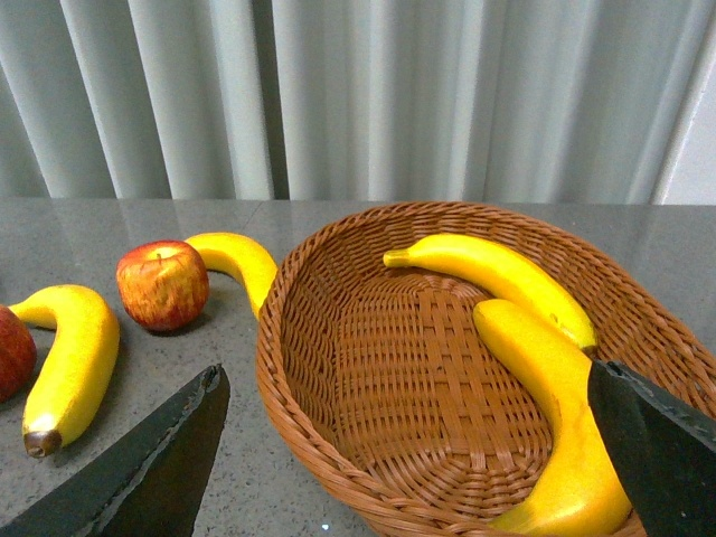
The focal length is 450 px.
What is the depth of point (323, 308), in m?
0.360
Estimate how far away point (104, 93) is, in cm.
56.8
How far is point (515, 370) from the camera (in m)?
0.299
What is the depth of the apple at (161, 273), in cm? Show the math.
Physical span ≈ 7.6 cm
Endpoints: (153, 241), (175, 329)
Span in the image = sqrt((175 - 153)^2 + (329 - 241)^2) = 91 px
Distance from the camera = focal length * physical span / span in the image = 450 * 7.6 / 91 = 37.6 cm
